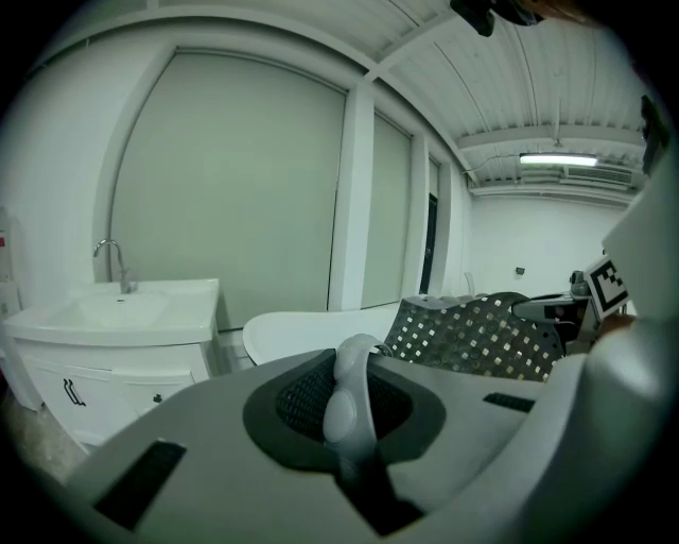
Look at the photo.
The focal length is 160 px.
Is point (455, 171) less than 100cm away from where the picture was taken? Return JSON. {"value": false}
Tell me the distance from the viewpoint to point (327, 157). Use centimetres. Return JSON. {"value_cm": 112.2}
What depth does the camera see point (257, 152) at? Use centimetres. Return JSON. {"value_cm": 84.1}
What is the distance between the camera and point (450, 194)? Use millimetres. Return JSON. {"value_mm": 2115}
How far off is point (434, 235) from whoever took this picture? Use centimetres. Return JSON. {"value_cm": 237.8}
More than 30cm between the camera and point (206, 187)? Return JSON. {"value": true}
